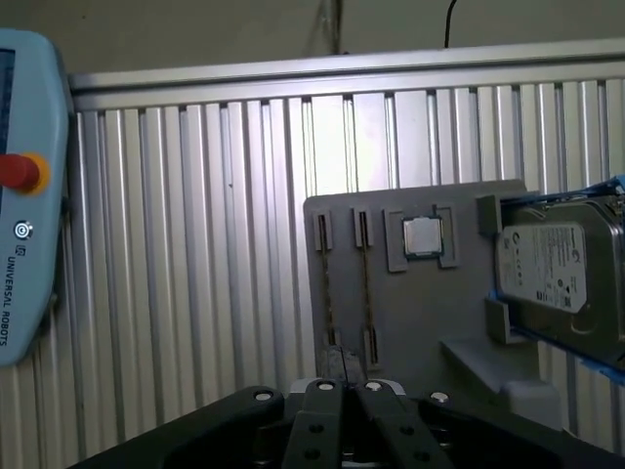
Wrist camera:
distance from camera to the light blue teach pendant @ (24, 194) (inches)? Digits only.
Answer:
13.1
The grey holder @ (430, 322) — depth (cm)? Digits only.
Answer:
35.6
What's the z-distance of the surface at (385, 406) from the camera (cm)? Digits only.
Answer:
10.1
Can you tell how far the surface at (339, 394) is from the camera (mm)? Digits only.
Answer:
109
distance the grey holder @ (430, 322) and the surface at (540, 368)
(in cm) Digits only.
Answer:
11.6
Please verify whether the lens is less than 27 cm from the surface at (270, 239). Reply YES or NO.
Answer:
NO.
